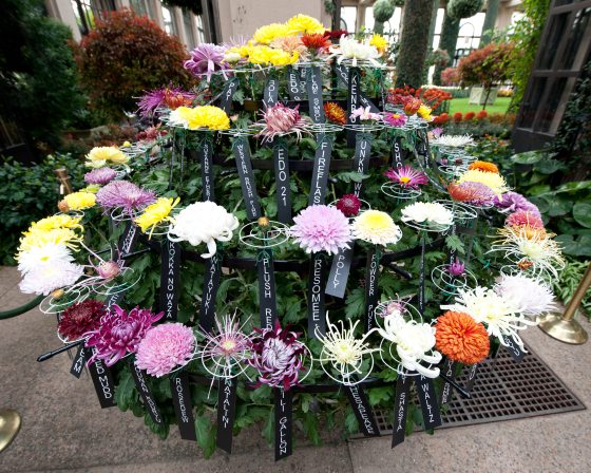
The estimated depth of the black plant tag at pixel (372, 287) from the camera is 77 centimeters.
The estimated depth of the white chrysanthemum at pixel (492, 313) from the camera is 73 centimeters.
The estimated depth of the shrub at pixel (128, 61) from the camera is 277 centimeters.
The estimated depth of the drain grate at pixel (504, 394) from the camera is 125 centimeters.
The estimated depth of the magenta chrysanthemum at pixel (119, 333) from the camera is 71 centimeters.
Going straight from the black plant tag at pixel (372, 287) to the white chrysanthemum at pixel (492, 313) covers 23 centimeters.
